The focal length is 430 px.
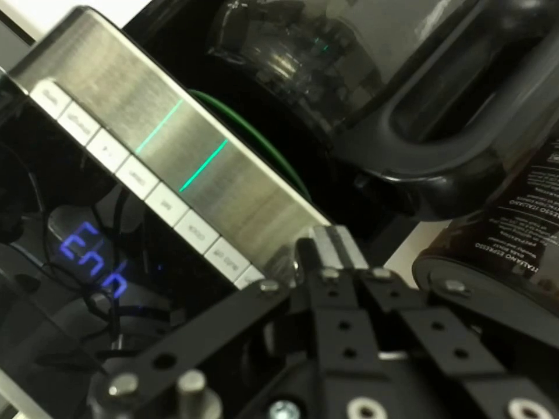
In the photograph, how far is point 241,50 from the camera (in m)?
0.23

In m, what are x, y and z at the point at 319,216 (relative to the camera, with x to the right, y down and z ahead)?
(0.016, 0.003, 0.179)

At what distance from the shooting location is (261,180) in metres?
0.18

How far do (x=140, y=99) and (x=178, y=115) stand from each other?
1.7 centimetres

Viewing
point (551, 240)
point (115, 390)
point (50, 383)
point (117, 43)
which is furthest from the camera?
point (551, 240)

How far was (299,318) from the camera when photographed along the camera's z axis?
122 mm

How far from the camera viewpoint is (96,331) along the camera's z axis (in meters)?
0.16

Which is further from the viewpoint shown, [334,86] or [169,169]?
[334,86]

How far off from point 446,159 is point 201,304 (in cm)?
11.2

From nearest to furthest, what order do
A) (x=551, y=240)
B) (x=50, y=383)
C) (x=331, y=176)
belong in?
(x=50, y=383)
(x=331, y=176)
(x=551, y=240)

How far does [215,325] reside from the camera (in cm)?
10.2

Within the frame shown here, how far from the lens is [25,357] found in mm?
159

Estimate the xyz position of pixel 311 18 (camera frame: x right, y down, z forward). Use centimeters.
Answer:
(1.7, -10.2, 23.1)

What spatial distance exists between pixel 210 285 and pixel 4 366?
0.08 m

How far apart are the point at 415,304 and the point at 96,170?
5.11 inches

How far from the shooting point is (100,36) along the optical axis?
0.18 metres

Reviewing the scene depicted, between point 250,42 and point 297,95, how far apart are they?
0.04m

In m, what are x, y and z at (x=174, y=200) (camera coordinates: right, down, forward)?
(-0.042, -0.004, 0.171)

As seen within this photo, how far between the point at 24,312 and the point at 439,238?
304 millimetres

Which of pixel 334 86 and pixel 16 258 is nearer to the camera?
pixel 16 258

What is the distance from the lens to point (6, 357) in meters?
0.16

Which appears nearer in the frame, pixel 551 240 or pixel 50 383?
pixel 50 383

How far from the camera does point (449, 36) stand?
21.8 centimetres
